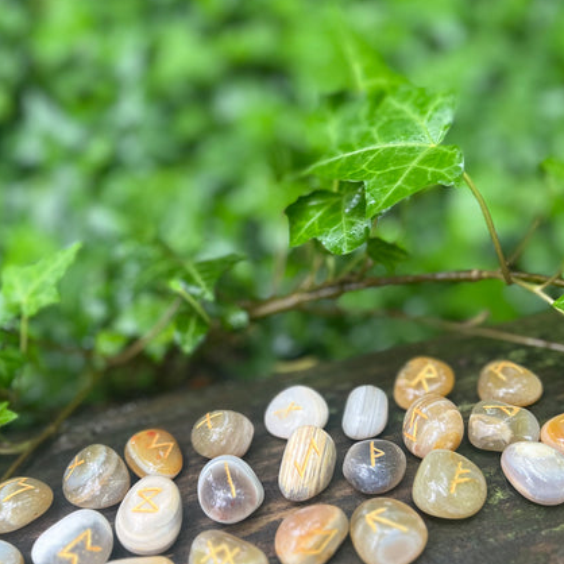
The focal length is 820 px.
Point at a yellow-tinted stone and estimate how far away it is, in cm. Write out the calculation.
Position in the image: (387, 533)
Opposite edges: (354, 513), (420, 553)
Size in pixels = √((420 − 354)² + (553 − 513)²) = 77 px
True size ≈ 1.9 cm
Depth = focal length × true size / size in pixels = 820 × 1.9 / 77 = 20.2 cm
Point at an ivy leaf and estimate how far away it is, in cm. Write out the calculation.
Position in the image: (393, 146)
Opposite edges: (308, 170), (449, 126)
Size in pixels = √((449 − 308)² + (170 − 126)²) = 148 px
True size ≈ 4.2 cm
Depth = focal length × true size / size in pixels = 820 × 4.2 / 148 = 23.3 cm
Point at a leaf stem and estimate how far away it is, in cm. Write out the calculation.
Position in the image: (490, 228)
Opposite edges: (466, 172), (510, 284)
Size in pixels = √((510 − 466)² + (284 − 172)²) = 120 px
True size ≈ 3.5 cm
Depth = focal length × true size / size in pixels = 820 × 3.5 / 120 = 23.9 cm
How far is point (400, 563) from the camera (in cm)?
20.1
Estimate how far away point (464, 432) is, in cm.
23.3
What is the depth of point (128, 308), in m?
0.30
